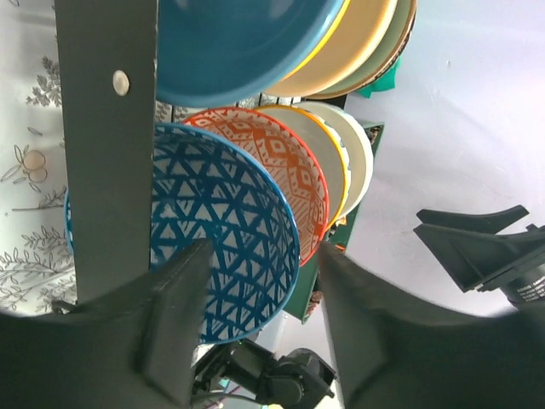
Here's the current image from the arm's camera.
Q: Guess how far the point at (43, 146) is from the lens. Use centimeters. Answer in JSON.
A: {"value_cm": 16.0}
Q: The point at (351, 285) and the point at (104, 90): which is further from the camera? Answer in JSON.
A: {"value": "point at (104, 90)"}
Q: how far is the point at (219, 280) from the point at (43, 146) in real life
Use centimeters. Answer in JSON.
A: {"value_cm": 11.3}
